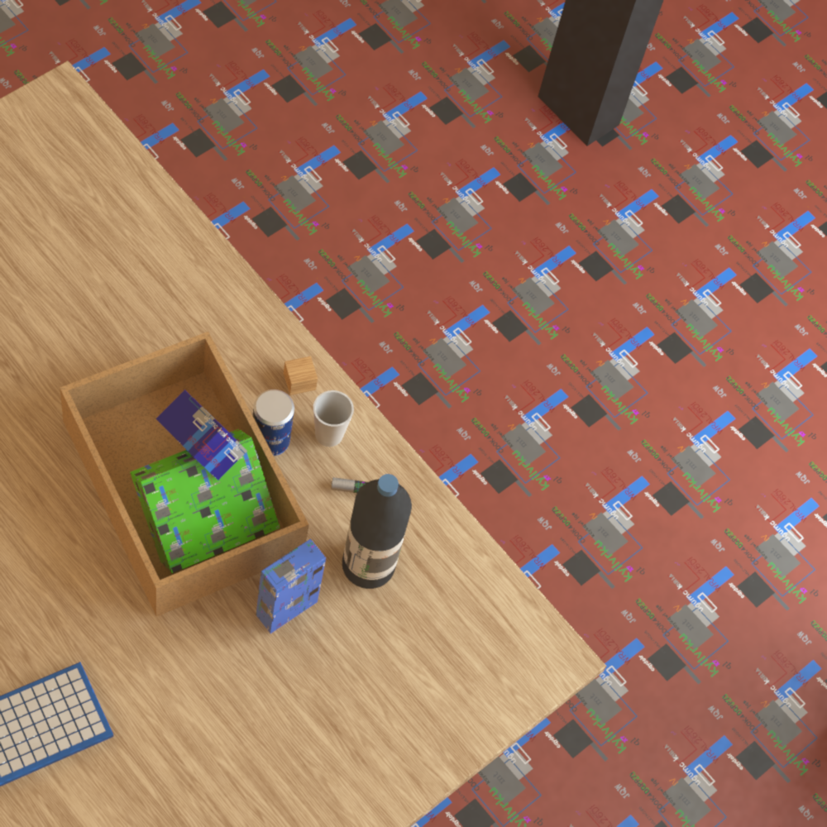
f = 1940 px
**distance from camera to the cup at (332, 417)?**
3.26 m

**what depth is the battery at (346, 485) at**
3.20 m

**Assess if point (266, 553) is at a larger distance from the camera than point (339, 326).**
No

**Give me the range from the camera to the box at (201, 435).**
3.02 m

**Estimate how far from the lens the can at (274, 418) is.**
3.13 m

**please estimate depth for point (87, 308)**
3.32 m

